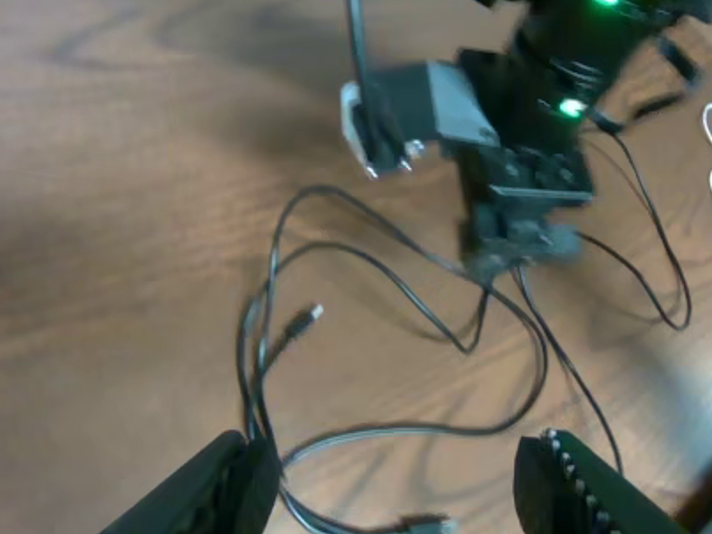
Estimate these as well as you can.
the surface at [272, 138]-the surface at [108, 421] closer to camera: the surface at [108, 421]
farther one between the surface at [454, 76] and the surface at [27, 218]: the surface at [27, 218]
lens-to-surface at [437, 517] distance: 43.7cm
